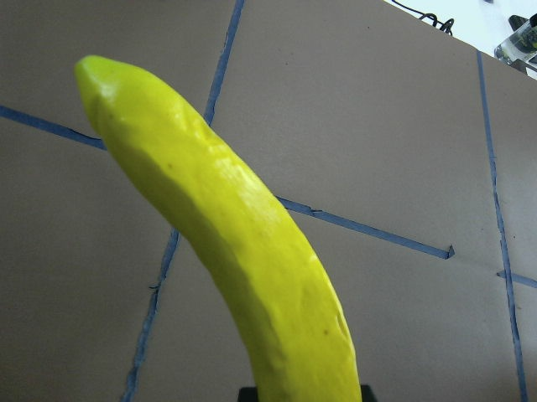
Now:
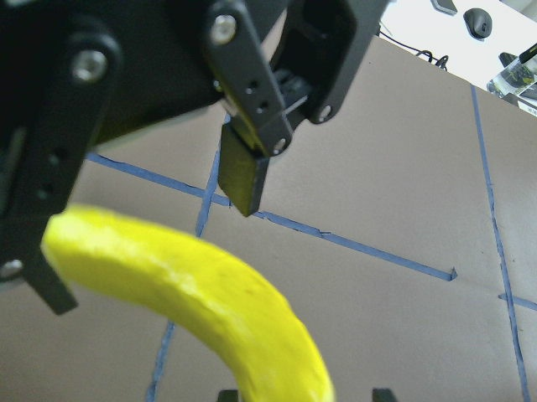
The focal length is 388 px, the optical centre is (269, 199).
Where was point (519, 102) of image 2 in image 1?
[528, 69]
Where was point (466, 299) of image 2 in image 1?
[463, 277]
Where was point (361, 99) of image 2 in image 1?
[358, 67]
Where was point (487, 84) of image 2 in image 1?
[495, 49]
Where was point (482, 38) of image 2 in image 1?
[491, 1]
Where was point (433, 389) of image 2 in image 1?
[425, 369]
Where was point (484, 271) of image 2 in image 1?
[483, 248]
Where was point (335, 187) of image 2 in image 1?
[328, 162]
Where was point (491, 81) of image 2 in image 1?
[499, 46]
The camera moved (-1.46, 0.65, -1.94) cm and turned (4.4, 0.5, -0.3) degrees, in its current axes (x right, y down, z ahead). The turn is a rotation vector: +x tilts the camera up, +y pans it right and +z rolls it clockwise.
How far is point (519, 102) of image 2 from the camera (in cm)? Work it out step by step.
Match in image 1: (528, 69)
Lens distortion: small
With the camera's turn undone = (528, 69) rotated by (-4.4, -0.5, 0.3) degrees = (518, 103)
Parallax in x = 518 - 519 = -1 px, too small to triangulate
Depth by eye: about 87.9 cm
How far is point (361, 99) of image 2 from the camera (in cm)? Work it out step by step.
Match in image 1: (358, 67)
Lens distortion: small
With the camera's turn undone = (358, 67) rotated by (-4.4, -0.5, 0.3) degrees = (353, 100)
Parallax in x = 353 - 361 = -8 px, too small to triangulate
Depth by eye: about 55.0 cm
